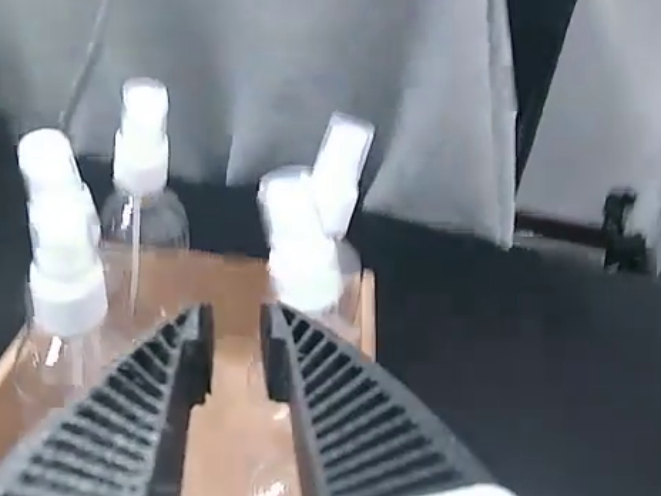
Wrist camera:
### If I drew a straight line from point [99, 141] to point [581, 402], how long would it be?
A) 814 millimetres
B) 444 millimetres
B)

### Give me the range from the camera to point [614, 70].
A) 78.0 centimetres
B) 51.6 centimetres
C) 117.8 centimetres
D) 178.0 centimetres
C)

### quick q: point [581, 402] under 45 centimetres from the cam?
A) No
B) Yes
B)

